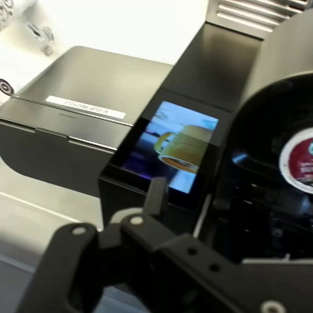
I'd like the distance from the camera to the spot at pixel (x=263, y=298). (in centimetres)
That's 7.0 centimetres.
The spot at pixel (x=309, y=169) and the spot at pixel (x=20, y=252): which one is nearer to the camera?
The spot at pixel (x=309, y=169) is in front.
Say whether the spot at pixel (x=32, y=152) is located less than 90 centimetres from the camera that shot this. Reply YES or NO.
YES
how far is the spot at pixel (x=32, y=152) from the spot at pixel (x=263, y=298) in real life
(in centimetres)
It comes to 46.2 centimetres.
Give the depth of the spot at pixel (x=21, y=250) relative to the camera. (in centimetres)
It's roughly 58.3 centimetres from the lens.
